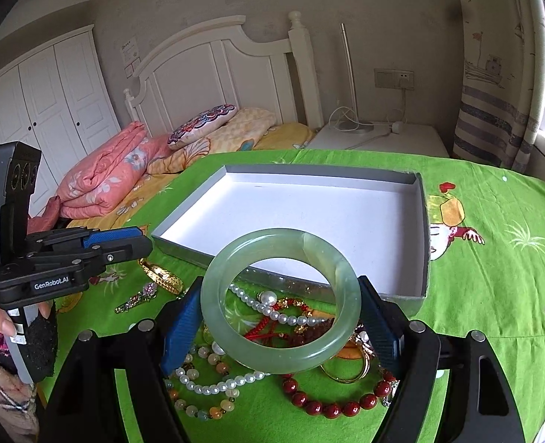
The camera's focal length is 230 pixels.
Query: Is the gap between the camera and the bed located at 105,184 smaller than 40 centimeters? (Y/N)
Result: N
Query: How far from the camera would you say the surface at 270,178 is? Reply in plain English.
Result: Seen from the camera, the surface at 270,178 lies at a depth of 34 centimeters.
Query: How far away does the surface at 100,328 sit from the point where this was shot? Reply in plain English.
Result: Relative to the camera, the surface at 100,328 sits at a depth of 20 centimeters.
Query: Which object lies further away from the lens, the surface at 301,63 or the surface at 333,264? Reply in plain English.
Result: Between the surface at 301,63 and the surface at 333,264, the object deeper in the scene is the surface at 301,63.
